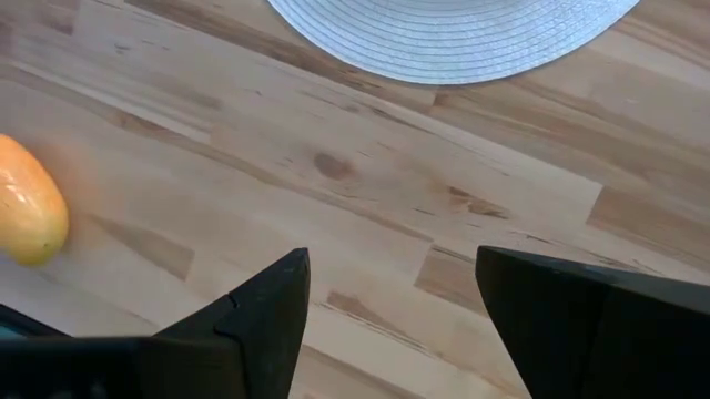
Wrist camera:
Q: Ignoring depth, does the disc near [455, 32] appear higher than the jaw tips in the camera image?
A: Yes.
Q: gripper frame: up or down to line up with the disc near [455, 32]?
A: Up.
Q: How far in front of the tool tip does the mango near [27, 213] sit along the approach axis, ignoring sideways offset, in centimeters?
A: 17.7 centimeters.
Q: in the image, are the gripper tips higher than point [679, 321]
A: Yes.
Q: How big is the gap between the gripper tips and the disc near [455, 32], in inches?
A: 9.1 inches.
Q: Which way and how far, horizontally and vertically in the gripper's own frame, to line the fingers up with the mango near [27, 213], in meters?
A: Left by 0.289 meters and down by 0.058 meters.
